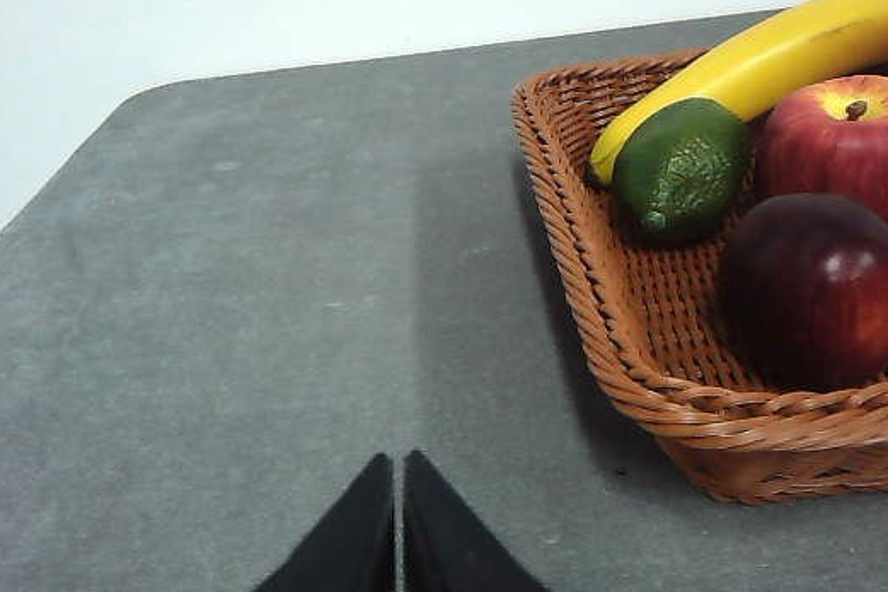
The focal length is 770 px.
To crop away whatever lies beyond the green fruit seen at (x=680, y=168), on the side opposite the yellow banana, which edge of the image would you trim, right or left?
Left.
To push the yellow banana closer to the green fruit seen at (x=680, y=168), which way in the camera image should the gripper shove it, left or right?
Left.
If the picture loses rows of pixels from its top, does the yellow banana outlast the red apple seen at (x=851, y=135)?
No.
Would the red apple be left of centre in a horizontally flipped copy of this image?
Yes.
